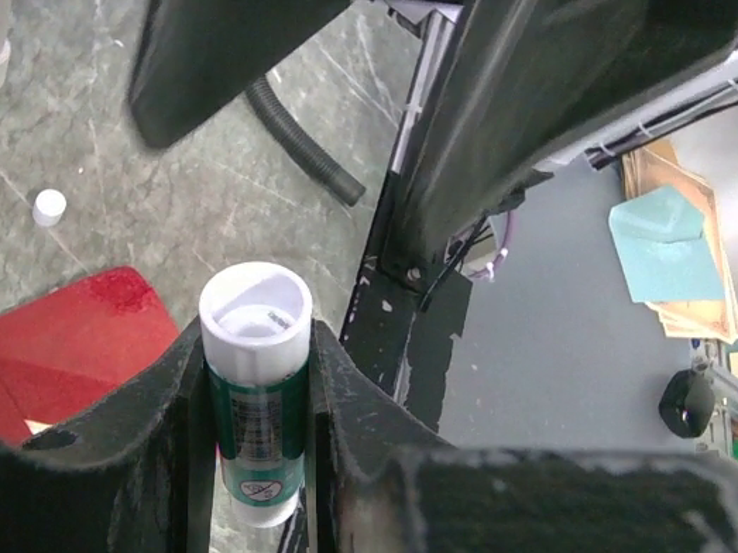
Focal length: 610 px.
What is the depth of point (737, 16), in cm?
10.8
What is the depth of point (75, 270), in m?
0.436
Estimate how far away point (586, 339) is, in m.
0.697
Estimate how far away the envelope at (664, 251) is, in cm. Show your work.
True size ≈ 15.2 cm
Opposite edges: (648, 193), (679, 300)
Size in pixels = √((679 - 648)² + (300 - 193)²) = 111 px
Distance = focal length × true size / size in pixels = 610 × 15.2 / 111 = 83.5 cm
